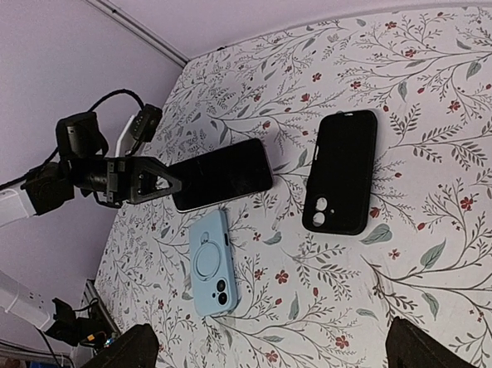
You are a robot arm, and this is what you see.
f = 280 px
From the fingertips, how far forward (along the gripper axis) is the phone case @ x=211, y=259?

About 9.9 inches

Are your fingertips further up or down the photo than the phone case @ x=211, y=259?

Down

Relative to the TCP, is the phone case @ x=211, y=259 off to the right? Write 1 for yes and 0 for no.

0

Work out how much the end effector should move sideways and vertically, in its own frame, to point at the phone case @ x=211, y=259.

3.1 inches to the left, 6.1 inches down

